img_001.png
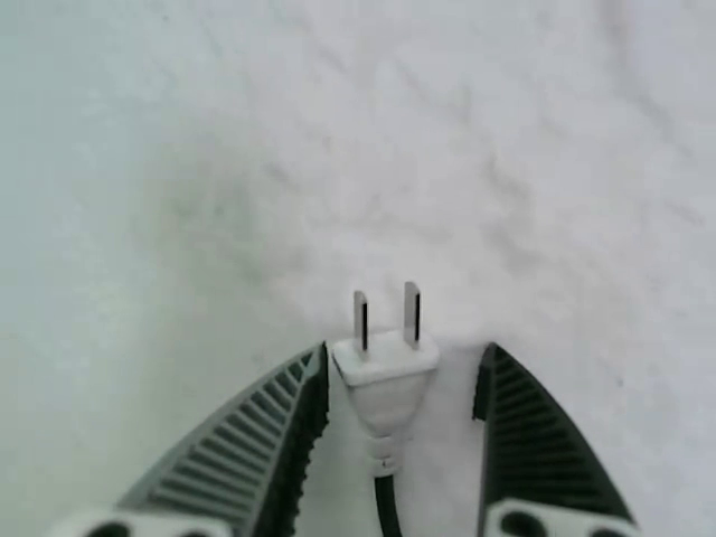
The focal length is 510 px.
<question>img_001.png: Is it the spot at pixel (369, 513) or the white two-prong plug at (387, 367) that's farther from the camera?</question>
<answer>The spot at pixel (369, 513)</answer>
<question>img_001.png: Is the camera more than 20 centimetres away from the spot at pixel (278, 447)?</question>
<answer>No</answer>
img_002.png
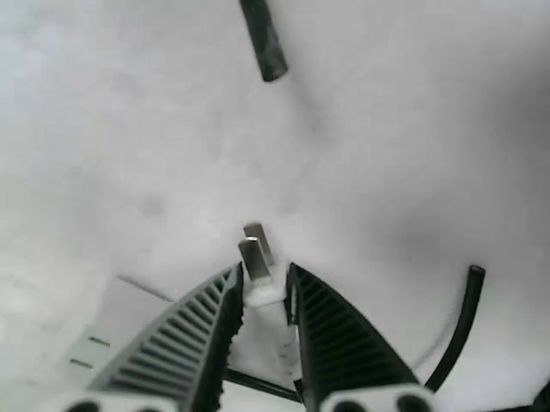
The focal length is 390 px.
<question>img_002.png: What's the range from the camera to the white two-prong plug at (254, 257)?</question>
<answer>12.4 centimetres</answer>
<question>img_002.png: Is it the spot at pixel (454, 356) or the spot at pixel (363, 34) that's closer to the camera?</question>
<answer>The spot at pixel (363, 34)</answer>
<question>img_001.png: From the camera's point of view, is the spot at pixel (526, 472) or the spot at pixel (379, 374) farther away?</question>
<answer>The spot at pixel (379, 374)</answer>
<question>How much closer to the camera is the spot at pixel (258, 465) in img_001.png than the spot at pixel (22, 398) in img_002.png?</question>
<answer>8.5 centimetres</answer>
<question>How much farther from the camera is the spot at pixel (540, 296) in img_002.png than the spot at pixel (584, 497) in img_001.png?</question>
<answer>6.8 centimetres</answer>
